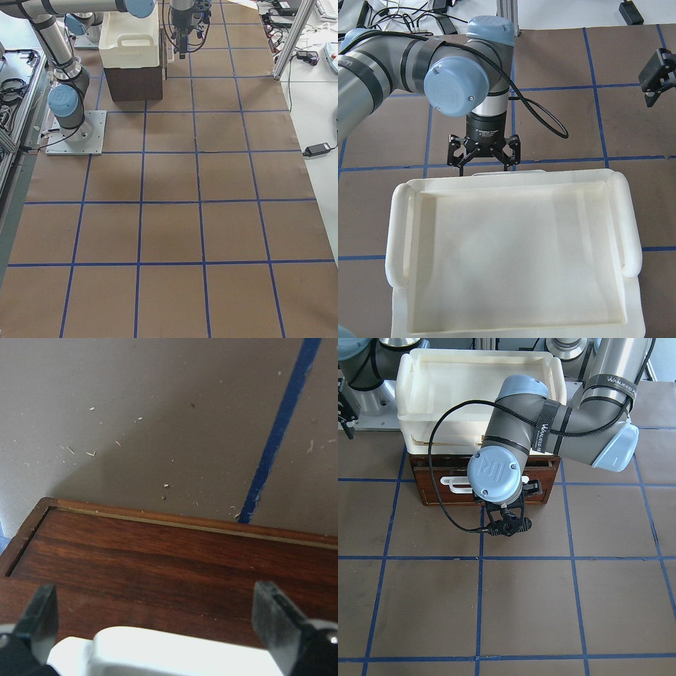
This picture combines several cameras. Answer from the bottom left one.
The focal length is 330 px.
Judging by the wrist camera, the tool tip reaches alignment with the white handle located at (182, 650) by moving down.
Relative to the end effector, the white handle located at (182, 650) falls on the right.
Along where the gripper points, the separation between its tips and the white handle located at (182, 650) is 1.0 cm.
